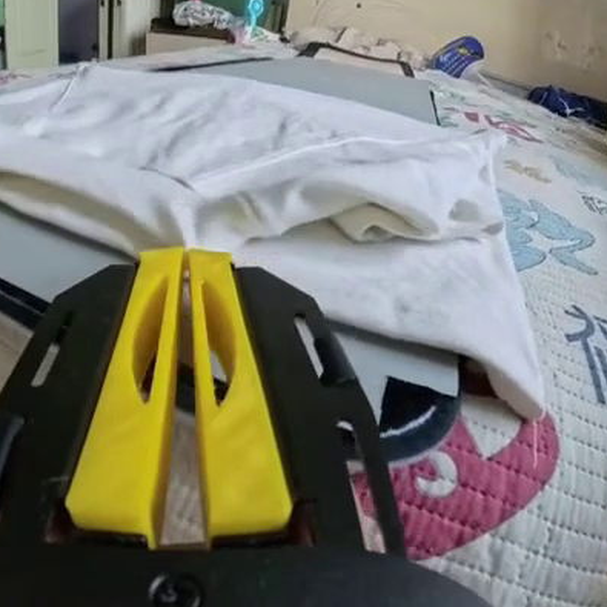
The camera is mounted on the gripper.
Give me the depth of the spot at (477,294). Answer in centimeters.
approx. 28.1cm
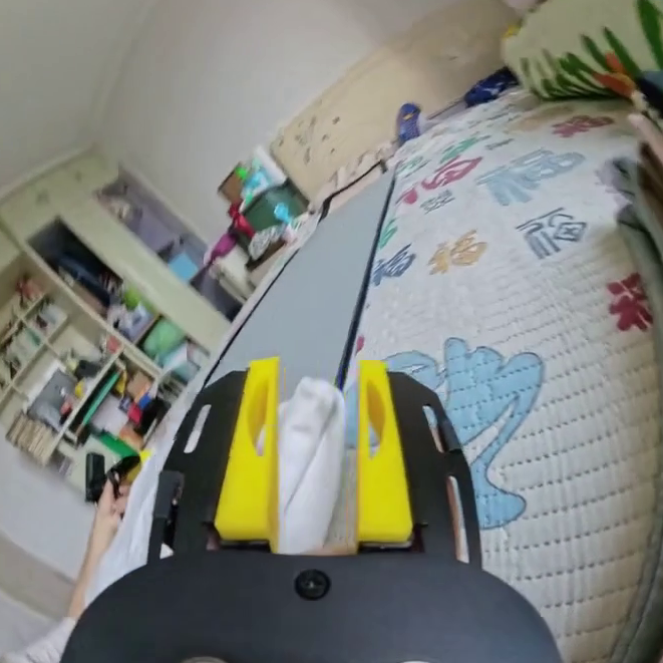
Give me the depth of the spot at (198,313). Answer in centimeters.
approx. 356.1cm
